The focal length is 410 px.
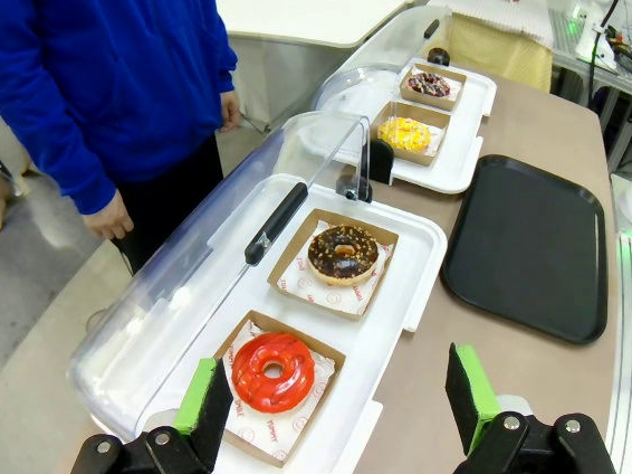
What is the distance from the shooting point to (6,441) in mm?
1117

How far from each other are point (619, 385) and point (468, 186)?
0.434 meters

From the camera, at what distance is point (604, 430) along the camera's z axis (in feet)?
1.230

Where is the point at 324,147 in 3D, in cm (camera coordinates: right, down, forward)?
(1.0, -10.5, 46.6)

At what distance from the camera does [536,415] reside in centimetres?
40.3

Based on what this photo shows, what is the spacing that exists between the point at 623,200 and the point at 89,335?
1062 millimetres

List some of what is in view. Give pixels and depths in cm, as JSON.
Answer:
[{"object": "red donut", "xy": [273, 371], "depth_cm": 42.9}, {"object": "black tray", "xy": [527, 245], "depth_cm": 57.3}]

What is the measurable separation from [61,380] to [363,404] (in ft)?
4.722

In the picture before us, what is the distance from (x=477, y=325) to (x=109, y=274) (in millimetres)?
1632

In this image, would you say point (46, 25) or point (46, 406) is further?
point (46, 406)

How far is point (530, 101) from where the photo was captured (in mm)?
865

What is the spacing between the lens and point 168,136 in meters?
0.724

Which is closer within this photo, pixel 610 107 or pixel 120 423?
pixel 120 423

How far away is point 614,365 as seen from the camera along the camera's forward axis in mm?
434

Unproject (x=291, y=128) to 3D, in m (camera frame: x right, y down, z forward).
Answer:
(-0.030, -0.138, 0.501)

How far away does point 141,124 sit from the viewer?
66.6cm

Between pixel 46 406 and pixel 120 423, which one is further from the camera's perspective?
pixel 46 406

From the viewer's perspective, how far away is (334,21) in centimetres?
120.3
